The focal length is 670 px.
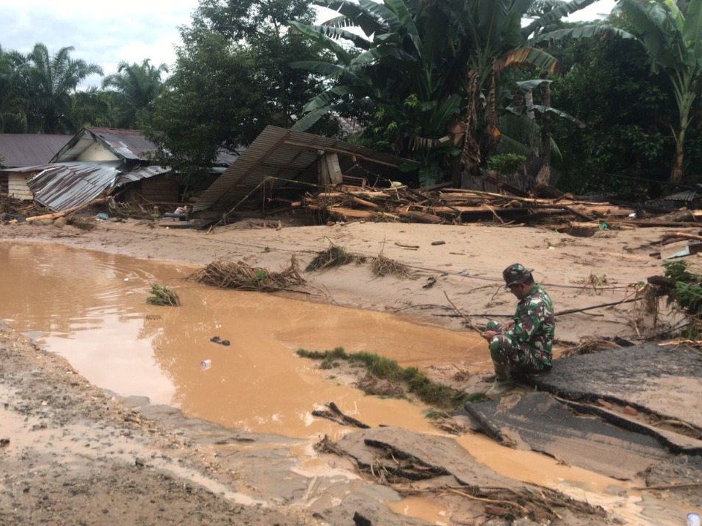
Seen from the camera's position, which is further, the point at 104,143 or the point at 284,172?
the point at 104,143

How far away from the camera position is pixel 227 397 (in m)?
5.79

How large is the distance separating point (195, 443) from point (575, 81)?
19.0 m

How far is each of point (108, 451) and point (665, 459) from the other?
3519 millimetres

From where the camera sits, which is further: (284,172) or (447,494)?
(284,172)

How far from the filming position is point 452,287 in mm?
9663

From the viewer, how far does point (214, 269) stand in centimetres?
1194

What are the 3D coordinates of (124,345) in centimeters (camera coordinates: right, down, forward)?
(-260, 95, 759)

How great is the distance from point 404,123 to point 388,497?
610 inches

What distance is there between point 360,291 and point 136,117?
3771 cm

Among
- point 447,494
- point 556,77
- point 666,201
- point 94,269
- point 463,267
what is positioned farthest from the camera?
point 556,77

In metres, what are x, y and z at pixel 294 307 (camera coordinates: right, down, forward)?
(-0.87, 0.69, 10.24)

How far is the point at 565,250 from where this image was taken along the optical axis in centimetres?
1165

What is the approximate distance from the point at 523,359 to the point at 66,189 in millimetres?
22993

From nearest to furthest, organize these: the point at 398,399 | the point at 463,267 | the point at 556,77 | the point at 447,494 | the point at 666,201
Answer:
the point at 447,494 < the point at 398,399 < the point at 463,267 < the point at 666,201 < the point at 556,77

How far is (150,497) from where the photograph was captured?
346 centimetres

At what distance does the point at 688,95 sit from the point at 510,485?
17.1 meters

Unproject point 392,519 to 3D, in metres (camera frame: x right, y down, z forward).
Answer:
(0.21, 1.33, 3.47)

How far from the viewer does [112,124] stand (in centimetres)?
4695

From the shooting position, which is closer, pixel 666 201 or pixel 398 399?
pixel 398 399

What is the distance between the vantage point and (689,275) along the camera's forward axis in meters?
6.78

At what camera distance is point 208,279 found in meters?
12.0

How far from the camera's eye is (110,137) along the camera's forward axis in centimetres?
2673
